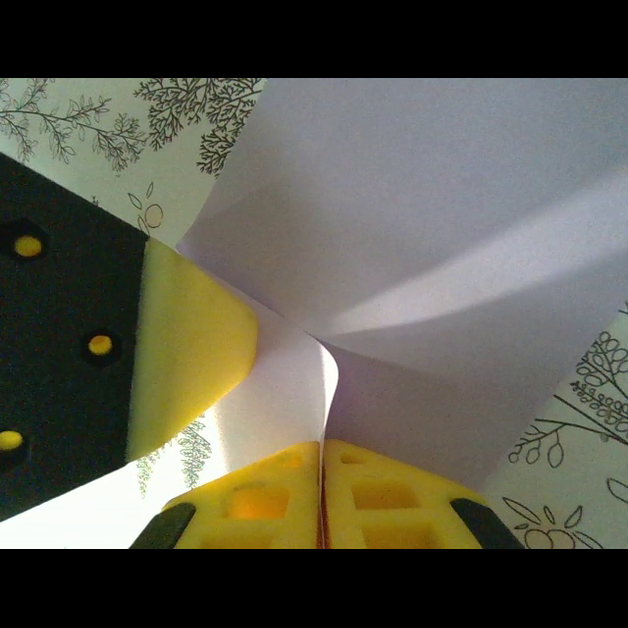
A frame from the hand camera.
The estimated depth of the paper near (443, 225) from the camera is 86 mm.
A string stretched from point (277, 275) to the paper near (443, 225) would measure 43 mm.
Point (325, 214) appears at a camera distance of 96 mm.
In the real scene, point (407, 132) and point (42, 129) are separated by 133 mm, point to point.
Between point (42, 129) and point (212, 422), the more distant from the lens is point (42, 129).
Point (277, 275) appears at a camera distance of 101 mm.
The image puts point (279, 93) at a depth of 102 mm.
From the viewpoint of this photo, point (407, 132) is 89 mm away.
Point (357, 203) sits 93 mm from the camera.
